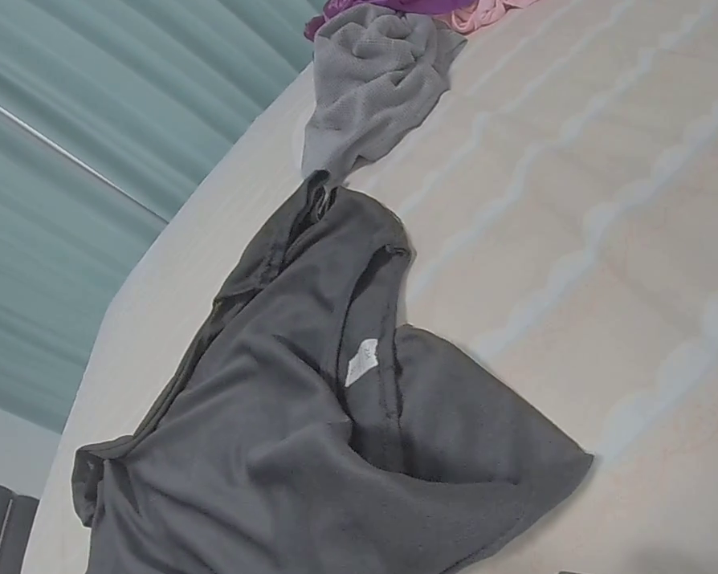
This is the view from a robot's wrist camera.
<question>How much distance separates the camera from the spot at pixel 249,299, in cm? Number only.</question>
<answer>40.7</answer>
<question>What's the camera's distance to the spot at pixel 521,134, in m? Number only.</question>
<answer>0.280</answer>
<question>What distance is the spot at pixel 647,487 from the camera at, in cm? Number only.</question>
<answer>11.5</answer>
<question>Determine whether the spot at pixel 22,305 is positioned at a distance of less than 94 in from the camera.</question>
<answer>Yep</answer>
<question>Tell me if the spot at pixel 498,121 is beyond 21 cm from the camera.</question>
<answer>Yep</answer>
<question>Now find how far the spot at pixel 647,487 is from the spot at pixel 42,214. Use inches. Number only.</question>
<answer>80.6</answer>
